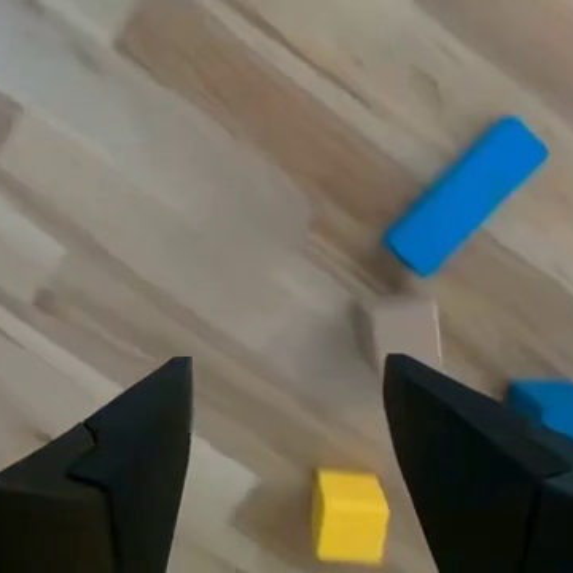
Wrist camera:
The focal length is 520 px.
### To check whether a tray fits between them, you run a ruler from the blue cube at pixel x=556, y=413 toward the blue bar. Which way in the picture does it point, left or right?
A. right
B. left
B. left

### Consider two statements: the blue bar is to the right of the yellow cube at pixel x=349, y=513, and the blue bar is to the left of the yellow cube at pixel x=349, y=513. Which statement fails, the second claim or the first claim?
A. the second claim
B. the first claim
A. the second claim

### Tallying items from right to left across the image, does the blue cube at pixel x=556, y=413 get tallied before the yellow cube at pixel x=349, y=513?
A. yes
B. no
A. yes

